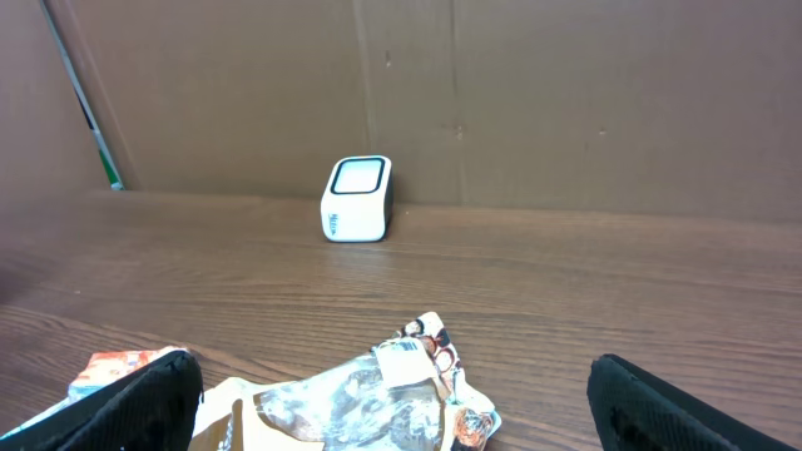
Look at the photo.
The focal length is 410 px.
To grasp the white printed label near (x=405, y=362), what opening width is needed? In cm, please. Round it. Just about 4cm.
